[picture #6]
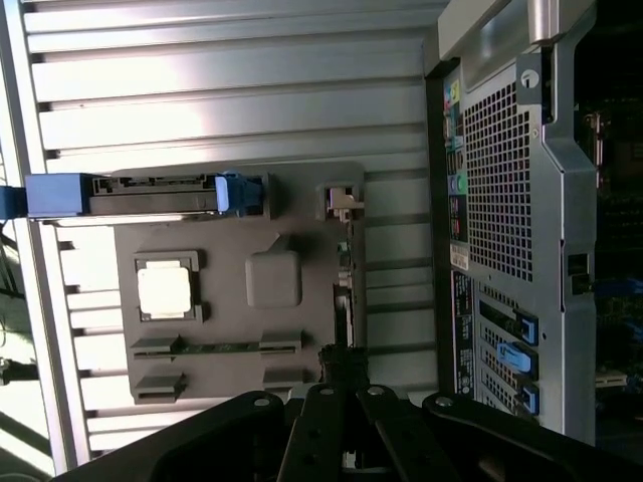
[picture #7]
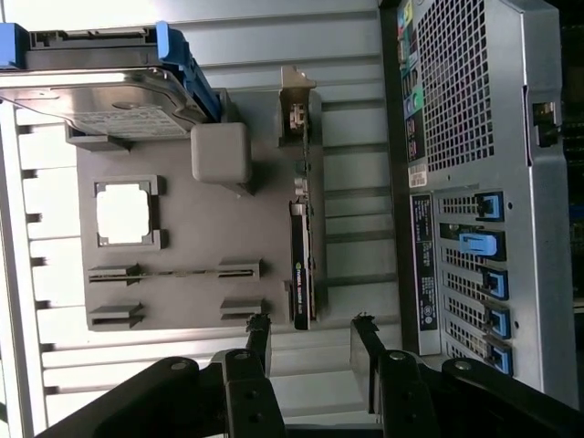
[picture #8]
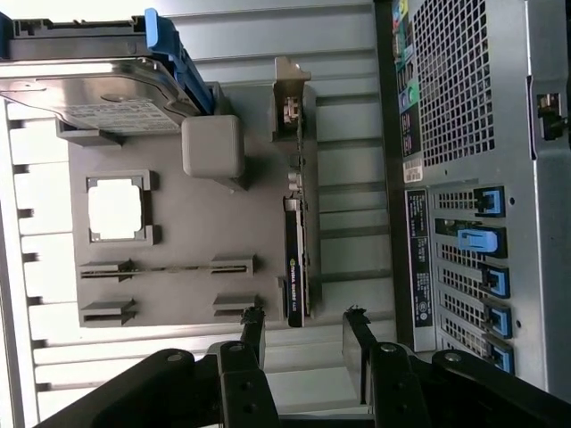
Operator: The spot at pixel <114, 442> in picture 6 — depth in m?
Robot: 0.374
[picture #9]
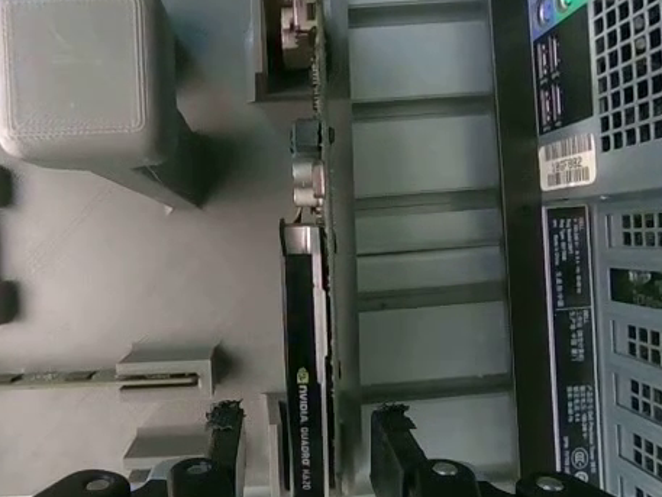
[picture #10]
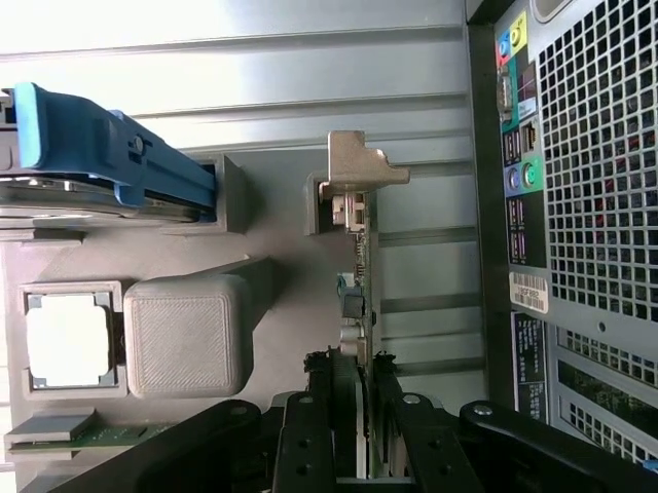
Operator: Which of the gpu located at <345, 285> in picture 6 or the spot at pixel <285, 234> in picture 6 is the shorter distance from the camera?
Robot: gpu located at <345, 285> in picture 6
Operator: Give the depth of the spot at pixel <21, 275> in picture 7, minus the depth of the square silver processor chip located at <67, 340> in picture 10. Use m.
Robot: 0.107
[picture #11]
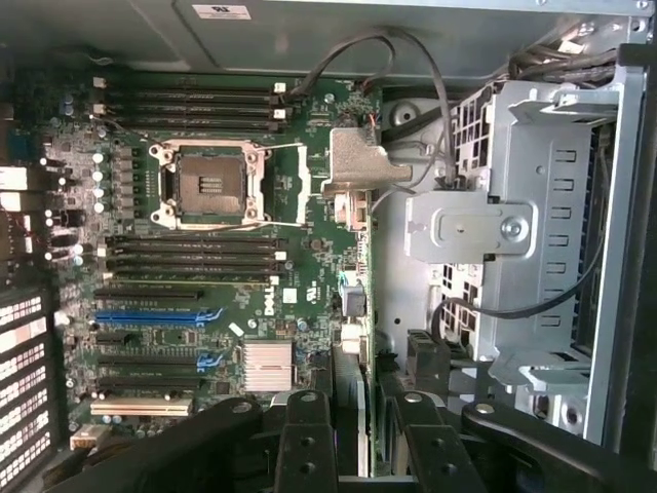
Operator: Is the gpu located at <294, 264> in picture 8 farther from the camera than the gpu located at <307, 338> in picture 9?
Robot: yes
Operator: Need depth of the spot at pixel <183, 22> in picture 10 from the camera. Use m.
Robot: 0.234
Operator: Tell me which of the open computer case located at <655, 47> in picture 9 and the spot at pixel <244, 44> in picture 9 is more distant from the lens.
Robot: spot at pixel <244, 44> in picture 9
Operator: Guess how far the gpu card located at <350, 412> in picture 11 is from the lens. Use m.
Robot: 0.124
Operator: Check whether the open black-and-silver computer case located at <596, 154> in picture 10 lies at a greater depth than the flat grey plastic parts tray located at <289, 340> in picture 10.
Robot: no
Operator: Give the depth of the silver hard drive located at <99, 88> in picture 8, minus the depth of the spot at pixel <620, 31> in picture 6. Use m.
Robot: -0.130
